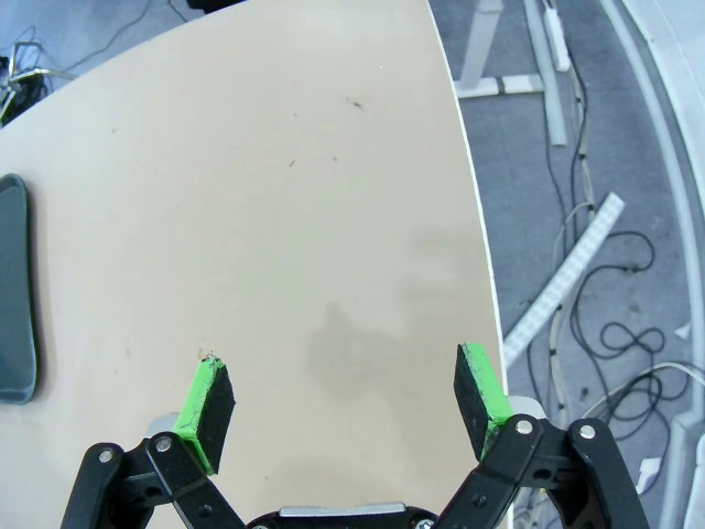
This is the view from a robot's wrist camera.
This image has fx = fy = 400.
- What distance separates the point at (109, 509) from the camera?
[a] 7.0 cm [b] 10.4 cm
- a
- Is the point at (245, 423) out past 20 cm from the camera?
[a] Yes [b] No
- a
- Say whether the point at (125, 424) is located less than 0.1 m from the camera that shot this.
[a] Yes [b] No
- b
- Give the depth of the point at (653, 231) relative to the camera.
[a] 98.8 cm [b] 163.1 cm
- a
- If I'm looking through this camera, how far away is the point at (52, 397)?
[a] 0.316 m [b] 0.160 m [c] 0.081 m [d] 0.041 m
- a
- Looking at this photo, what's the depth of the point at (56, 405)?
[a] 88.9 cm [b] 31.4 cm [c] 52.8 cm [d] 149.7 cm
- b
